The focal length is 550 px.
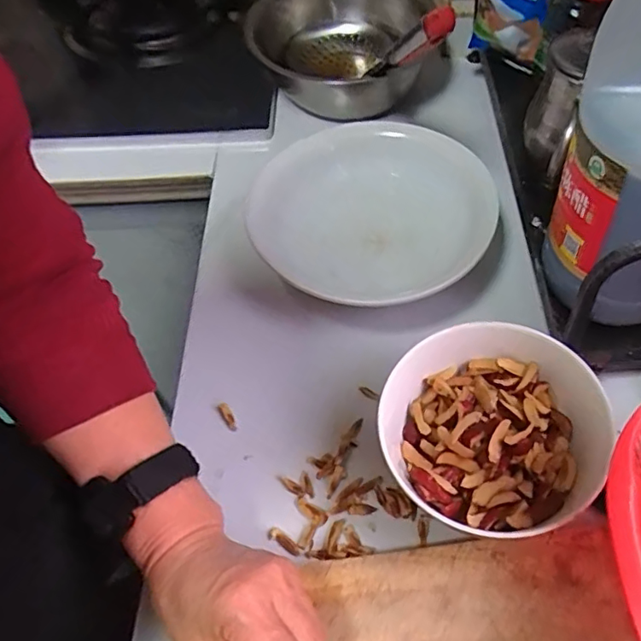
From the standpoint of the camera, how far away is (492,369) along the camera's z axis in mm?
397

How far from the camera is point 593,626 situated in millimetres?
304

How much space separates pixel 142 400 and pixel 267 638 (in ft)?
0.525

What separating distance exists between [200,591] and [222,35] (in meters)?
0.753

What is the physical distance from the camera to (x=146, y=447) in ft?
1.152

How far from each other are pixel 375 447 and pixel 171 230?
1.453 feet

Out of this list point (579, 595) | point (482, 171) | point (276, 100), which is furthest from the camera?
point (276, 100)

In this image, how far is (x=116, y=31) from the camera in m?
0.773

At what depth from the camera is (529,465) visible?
35.2cm

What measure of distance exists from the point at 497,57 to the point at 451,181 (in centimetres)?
20.2

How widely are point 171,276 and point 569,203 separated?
1.775 ft

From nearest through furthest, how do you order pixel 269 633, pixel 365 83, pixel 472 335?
1. pixel 269 633
2. pixel 472 335
3. pixel 365 83

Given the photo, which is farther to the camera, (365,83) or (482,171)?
(365,83)

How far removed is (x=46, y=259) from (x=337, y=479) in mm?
235

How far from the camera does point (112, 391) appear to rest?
0.353m

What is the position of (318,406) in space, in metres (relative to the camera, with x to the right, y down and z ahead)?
(0.001, 0.073, 0.462)

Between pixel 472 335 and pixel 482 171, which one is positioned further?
pixel 482 171

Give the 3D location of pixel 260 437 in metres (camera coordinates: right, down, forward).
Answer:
(-0.044, 0.095, 0.450)

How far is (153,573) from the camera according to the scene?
1.074 ft

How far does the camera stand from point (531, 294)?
578mm

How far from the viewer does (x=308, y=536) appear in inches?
15.54

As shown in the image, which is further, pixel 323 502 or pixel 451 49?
pixel 451 49

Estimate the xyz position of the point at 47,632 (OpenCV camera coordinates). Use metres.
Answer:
(-0.157, 0.186, 0.351)
